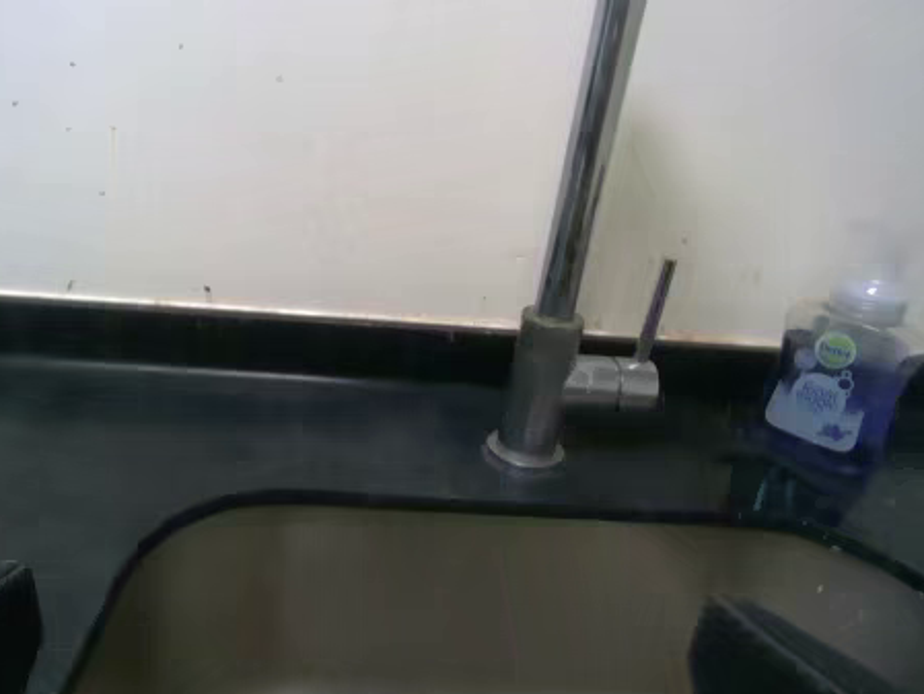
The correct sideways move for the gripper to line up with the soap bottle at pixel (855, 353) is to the right.
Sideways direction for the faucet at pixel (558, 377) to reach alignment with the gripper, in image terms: left.
